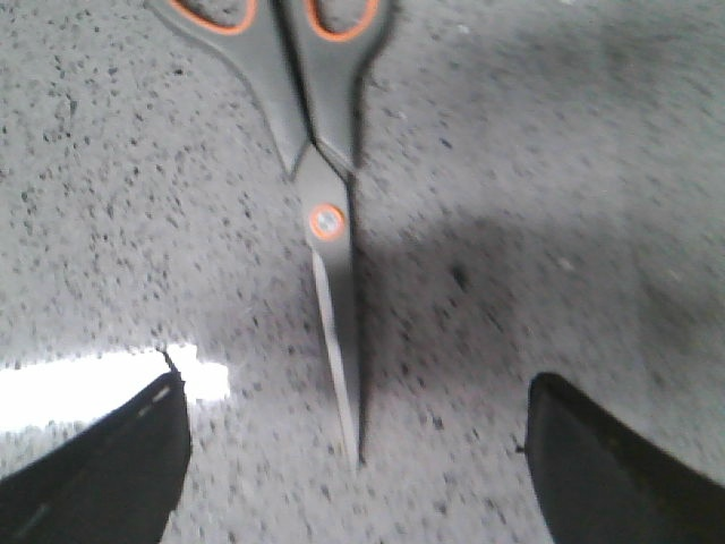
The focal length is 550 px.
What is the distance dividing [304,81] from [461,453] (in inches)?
5.28

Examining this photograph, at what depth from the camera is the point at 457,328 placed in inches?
7.41

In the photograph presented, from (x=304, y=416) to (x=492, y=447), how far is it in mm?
65

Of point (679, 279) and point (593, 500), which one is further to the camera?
point (679, 279)

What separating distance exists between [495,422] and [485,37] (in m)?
0.130

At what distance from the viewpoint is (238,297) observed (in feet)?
0.604

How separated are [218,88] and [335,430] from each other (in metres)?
0.120

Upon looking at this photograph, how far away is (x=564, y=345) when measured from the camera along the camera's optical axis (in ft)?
0.624

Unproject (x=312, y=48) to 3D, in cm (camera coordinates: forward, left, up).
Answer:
(17.5, 1.7, 6.6)

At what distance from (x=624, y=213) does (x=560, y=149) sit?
0.031 meters

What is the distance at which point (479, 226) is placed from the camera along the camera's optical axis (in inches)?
7.40

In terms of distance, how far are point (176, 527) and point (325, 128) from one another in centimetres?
12.0

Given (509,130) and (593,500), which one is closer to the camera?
(593,500)

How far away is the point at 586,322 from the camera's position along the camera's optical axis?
19.0cm

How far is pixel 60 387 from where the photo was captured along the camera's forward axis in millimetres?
181

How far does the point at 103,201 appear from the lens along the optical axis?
181 millimetres

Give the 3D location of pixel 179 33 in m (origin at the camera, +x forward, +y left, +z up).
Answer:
(0.177, 0.059, 0.072)

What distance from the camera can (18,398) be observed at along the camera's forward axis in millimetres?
181

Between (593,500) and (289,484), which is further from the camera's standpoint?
(289,484)

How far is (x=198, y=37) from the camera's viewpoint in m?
0.174

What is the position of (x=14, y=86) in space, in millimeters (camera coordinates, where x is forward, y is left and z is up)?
(179, 113, 56)
